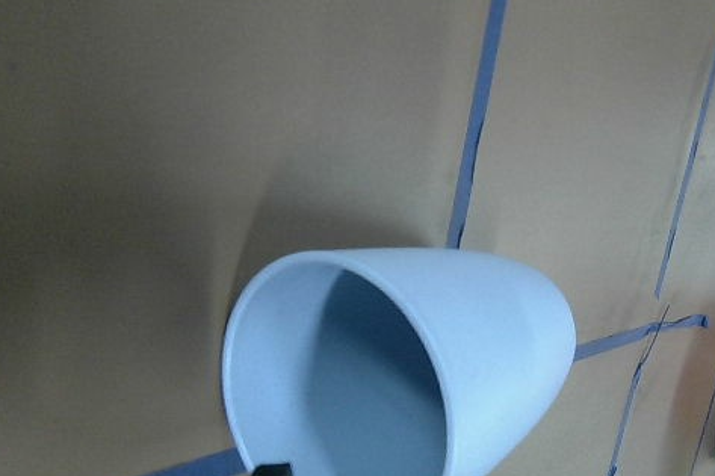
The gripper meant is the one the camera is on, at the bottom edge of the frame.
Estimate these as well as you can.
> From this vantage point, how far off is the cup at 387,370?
around 25.2 cm
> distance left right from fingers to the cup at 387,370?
left 3.7 cm
